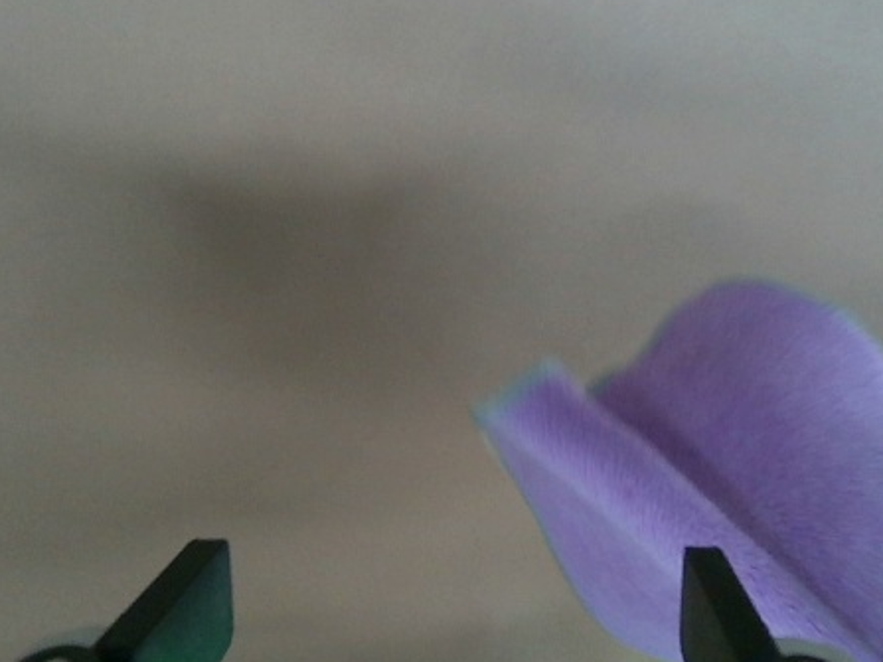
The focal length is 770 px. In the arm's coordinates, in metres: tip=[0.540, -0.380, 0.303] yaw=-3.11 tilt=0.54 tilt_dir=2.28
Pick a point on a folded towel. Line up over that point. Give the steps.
Folded towel: pixel (759, 447)
Going straight down, the gripper lands at: (288, 169)
Offset right in the picture ≈ 0.123 m
Offset up in the picture ≈ -0.038 m
Picture right, in the arm's axes = (cos(yaw), sin(yaw)) = (cos(-3.11), sin(-3.11)) = (-1.000, -0.032)
Picture up, in the arm's axes = (-sin(yaw), cos(yaw)) = (0.032, -1.000)
Move = offset right × picture right + offset up × picture up = 0.123 × (-1.000, -0.032) + (-0.038) × (0.032, -1.000) = (-0.124, 0.034) m
Goal = tip + move = (0.540, -0.380) + (-0.124, 0.034) = (0.416, -0.346) m
Length of the move = √((-0.124)² + 0.034²) = 0.129 m
Lined up before the move (within 0.02 m)? 0.129 ≥ 0.02, so no
